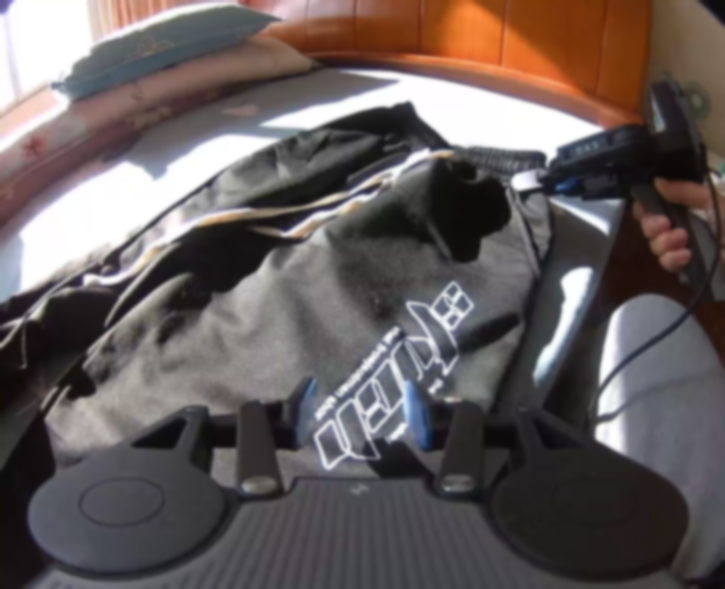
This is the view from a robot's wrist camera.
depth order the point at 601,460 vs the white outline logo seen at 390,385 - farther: the white outline logo seen at 390,385
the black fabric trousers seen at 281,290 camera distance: 9.4 inches
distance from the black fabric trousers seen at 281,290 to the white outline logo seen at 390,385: 4.1 inches
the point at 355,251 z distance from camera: 10.2 inches
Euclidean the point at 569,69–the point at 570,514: 36.8 inches
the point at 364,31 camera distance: 33.9 inches
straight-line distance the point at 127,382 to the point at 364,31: 47.3 inches
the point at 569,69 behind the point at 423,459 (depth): 15.3 inches
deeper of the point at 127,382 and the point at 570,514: the point at 127,382
